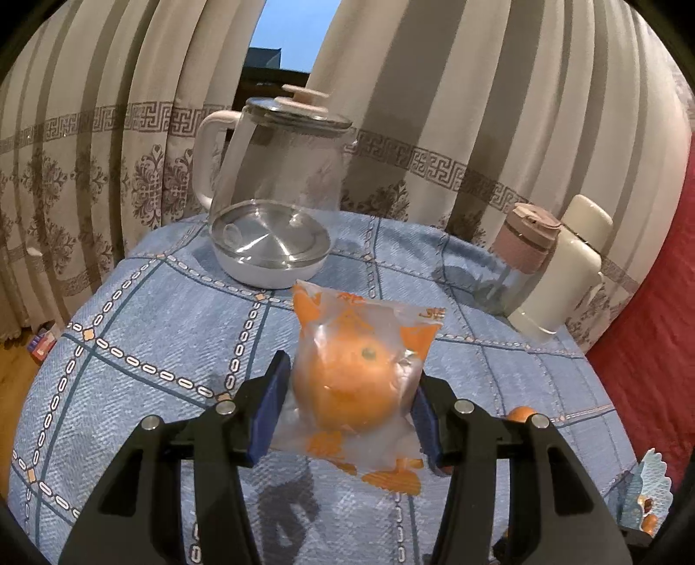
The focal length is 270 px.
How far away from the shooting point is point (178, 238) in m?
0.297

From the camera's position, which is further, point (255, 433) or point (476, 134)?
point (476, 134)

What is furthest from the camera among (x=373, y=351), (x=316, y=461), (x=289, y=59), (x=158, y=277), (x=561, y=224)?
(x=289, y=59)

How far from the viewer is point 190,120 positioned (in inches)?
12.68

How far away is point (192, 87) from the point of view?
28.6 centimetres

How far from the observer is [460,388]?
236 mm

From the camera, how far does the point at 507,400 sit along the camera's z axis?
0.236m

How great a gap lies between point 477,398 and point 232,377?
23.0 cm

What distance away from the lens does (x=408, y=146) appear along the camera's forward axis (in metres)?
0.430

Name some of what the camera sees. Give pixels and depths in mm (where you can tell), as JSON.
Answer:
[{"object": "blue checked tablecloth", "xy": [152, 347], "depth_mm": 165}, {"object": "white thermos", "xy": [564, 269], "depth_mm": 300}, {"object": "glass kettle", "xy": [273, 195]}, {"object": "patterned dish", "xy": [647, 491]}, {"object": "pink-lidded glass cup", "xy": [521, 256]}]

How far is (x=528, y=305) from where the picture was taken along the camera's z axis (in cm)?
35.7

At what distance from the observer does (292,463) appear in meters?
0.147

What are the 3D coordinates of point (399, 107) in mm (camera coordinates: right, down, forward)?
(99, -316, 386)

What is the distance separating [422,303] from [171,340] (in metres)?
0.293

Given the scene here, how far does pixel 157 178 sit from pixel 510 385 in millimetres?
586

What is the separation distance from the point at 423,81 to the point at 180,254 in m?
0.468

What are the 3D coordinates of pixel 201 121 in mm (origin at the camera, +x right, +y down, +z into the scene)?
(-240, -280, 339)

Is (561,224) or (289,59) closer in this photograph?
(561,224)
